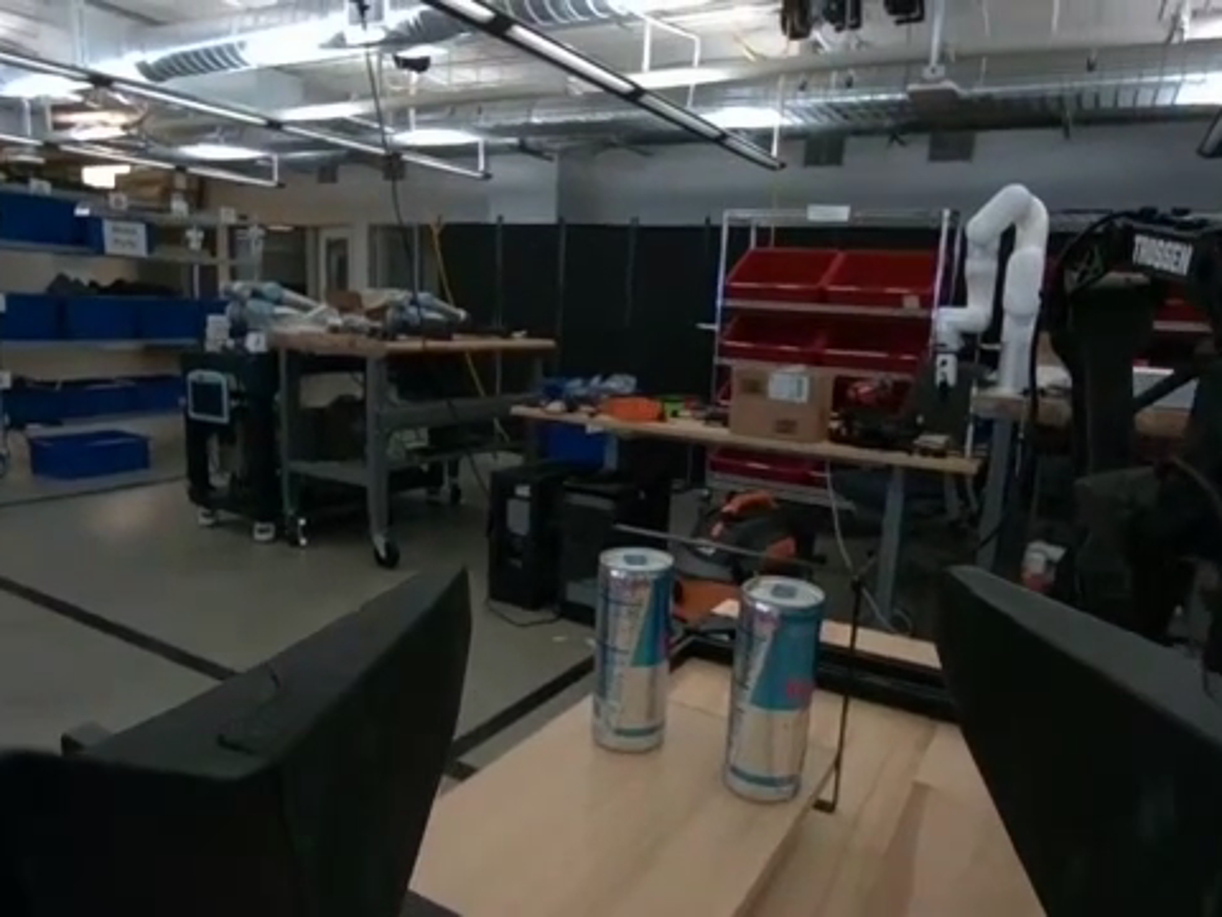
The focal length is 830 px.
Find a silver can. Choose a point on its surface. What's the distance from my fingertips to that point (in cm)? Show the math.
Where the fingertips would meet: at (725, 610), depth ≈ 11.0 cm
Silver can: at (635, 569), depth ≈ 55.8 cm
Ahead = object depth − fingertip depth = 55.8 − 11.0 = 44.8 cm
Right of the fingertips ≈ -2.0 cm
Down from the fingertips ≈ 5.0 cm
Straight-line distance = √(ahead² + right² + down²) = √(44.8² + (-2.0)² + 5.0²) = 45.1 cm
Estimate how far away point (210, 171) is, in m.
5.33
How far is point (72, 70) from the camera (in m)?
4.87
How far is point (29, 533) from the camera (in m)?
3.79
